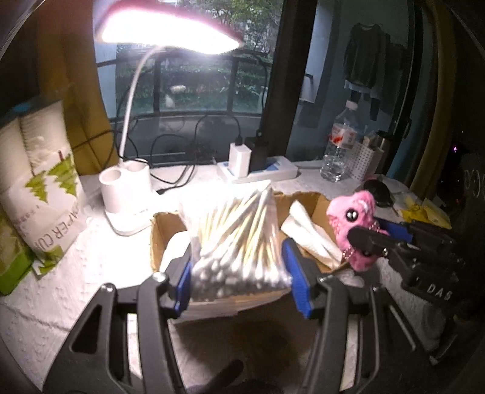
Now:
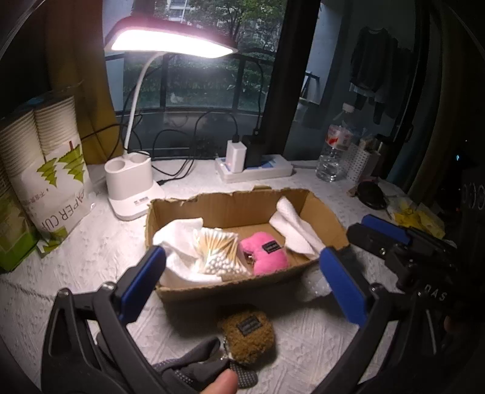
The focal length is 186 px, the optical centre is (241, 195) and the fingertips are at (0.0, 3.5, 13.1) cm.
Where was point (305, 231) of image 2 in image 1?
[320, 236]
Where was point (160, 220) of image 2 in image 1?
[165, 235]
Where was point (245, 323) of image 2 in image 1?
[268, 342]
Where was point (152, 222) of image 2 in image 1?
[156, 239]
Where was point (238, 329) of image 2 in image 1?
[261, 348]
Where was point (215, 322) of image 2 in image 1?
[236, 343]
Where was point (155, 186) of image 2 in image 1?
[155, 196]
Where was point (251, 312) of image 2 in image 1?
[273, 329]
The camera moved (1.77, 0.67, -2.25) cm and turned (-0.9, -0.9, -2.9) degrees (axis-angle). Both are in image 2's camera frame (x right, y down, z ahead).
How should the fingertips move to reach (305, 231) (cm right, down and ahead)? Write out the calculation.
Match in image 1: (320, 236)
Lens distortion: too large to triangulate
Depth ≈ 27.2 cm
Right of the camera ≈ 10.0 cm
Down from the camera ≈ 5.5 cm
Offset = (right, down, depth) − fingertips = (10.0, 5.5, 27.2) − (0.0, 3.5, 13.1) = (10.0, 2.0, 14.1) cm
Between the fingers? no
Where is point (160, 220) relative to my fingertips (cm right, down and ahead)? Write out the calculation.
Match in image 1: (165, 235)
Lens distortion: small
Without the rotation = (165, 235) rotated by (0.9, 0.9, 2.9) degrees = (167, 228)
Shift in y = 228 − 220 = 8 px, too small to triangulate
Depth ≈ 24.3 cm
Right of the camera ≈ -11.3 cm
Down from the camera ≈ 3.5 cm
Offset = (right, down, depth) − fingertips = (-11.3, 3.5, 24.3) − (0.0, 3.5, 13.1) = (-11.3, 0.0, 11.2) cm
Between the fingers? no
